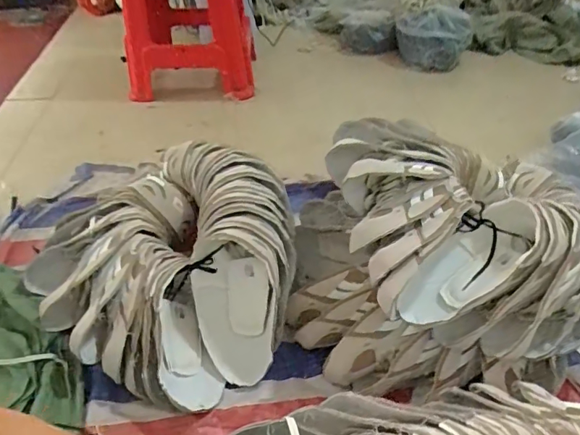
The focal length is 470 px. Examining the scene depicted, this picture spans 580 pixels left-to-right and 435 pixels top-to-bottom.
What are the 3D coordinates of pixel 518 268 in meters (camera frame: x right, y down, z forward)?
(0.304, 0.069, 0.619)

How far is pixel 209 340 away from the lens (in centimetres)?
81.2

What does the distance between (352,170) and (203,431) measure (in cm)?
44.8

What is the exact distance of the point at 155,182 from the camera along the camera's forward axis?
923mm

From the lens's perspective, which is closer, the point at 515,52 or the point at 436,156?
the point at 436,156

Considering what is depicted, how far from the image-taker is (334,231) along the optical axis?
91.7 centimetres

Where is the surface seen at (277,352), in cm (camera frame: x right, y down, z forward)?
(-2.0, 22.6, 79.3)

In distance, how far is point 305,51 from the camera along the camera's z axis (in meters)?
1.77

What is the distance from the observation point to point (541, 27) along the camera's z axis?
1.61m

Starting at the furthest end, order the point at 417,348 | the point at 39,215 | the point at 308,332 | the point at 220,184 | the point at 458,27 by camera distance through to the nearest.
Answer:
the point at 458,27 → the point at 39,215 → the point at 220,184 → the point at 308,332 → the point at 417,348

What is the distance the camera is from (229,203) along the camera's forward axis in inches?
33.43

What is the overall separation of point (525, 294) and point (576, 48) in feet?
4.53

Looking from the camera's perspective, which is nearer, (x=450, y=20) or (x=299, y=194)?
(x=299, y=194)

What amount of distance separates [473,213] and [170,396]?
1.768 feet

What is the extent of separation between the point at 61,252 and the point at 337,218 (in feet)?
1.63

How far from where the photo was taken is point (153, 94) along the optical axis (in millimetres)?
1714

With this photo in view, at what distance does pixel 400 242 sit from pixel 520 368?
0.28 metres

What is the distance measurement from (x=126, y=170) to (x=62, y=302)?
0.48 meters

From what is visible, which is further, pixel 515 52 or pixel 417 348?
pixel 515 52

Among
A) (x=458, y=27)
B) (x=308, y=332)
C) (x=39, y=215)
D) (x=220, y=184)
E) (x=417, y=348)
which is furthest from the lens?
(x=458, y=27)

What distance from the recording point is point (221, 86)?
1.57 m

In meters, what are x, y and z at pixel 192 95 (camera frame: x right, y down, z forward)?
(-0.331, -0.419, 1.641)

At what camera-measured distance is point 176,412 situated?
724mm
